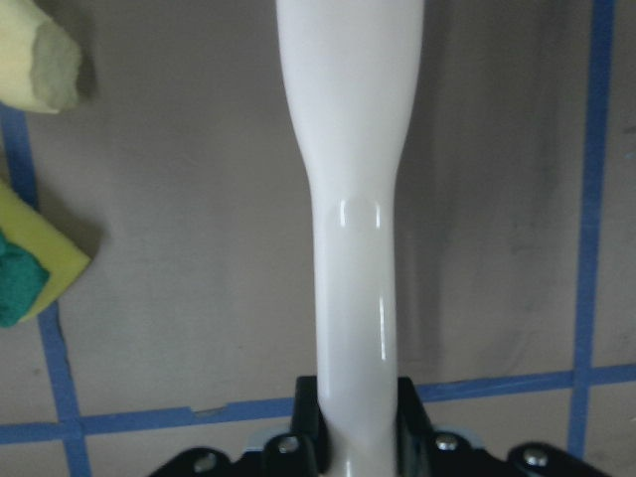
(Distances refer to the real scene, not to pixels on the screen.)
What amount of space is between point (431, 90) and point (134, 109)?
0.12 m

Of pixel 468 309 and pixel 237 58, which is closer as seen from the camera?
pixel 237 58

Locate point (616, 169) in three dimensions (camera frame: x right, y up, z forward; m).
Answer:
(0.133, 0.030, 0.207)

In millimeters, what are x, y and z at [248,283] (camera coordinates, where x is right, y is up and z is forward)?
(-33, -21, 204)

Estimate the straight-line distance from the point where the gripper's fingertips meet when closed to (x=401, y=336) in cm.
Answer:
6.3

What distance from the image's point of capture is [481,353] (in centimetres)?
22.1

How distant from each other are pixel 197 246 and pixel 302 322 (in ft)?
0.19

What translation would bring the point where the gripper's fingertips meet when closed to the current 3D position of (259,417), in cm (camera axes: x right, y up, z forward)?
(-4.1, -2.7, 5.8)

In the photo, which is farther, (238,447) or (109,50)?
(238,447)

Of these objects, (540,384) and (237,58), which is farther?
(540,384)

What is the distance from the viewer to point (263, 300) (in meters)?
0.21

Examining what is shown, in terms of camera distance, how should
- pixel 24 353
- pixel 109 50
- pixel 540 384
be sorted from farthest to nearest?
pixel 540 384 > pixel 24 353 > pixel 109 50

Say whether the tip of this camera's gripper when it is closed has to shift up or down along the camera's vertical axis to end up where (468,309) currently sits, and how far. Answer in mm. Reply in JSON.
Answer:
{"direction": "up", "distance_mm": 25}

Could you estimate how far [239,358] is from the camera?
211mm

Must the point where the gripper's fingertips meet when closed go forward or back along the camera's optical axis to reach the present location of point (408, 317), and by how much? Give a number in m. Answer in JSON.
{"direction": "forward", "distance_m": 0.054}

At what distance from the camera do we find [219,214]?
19.7 cm

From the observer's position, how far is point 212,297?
0.20 m

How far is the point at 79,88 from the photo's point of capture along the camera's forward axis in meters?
0.18

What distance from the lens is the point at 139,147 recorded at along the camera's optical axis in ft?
0.62

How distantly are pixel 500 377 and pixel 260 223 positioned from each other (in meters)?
0.14

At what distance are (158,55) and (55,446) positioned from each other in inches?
7.19

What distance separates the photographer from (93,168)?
0.620 ft

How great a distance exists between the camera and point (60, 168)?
0.19 metres

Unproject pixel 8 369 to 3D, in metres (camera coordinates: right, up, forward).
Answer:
(-0.140, -0.060, 0.203)

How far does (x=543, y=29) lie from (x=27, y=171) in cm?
22.1

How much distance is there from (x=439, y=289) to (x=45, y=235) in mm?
166

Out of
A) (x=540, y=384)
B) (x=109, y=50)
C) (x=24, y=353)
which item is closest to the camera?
(x=109, y=50)
